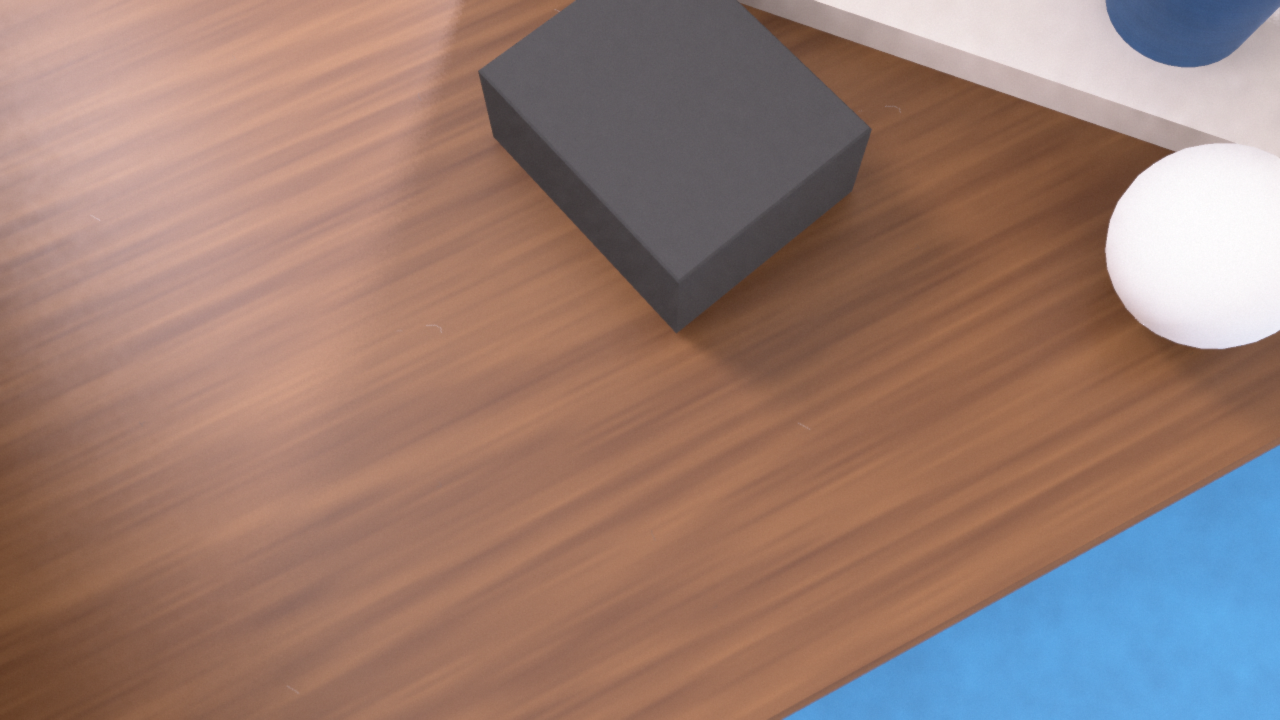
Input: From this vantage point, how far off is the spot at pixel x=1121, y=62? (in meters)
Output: 0.462
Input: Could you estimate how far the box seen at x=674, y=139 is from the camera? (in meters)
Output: 0.420
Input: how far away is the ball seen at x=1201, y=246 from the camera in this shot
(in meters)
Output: 0.390
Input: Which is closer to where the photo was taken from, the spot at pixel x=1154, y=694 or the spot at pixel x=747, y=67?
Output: spot at pixel x=747, y=67
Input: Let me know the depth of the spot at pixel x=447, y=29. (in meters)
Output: 0.488
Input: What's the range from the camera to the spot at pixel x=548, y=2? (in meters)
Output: 0.492
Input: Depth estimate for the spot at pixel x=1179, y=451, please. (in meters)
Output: 0.430
